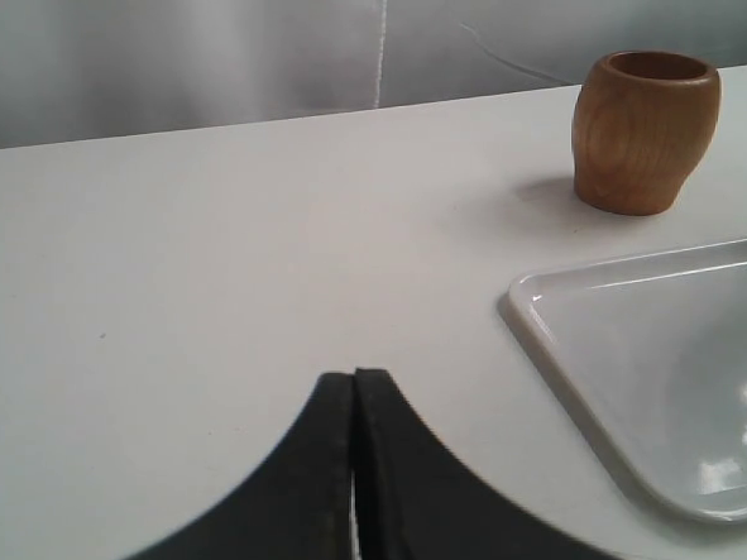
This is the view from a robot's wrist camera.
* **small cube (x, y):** small cube not visible
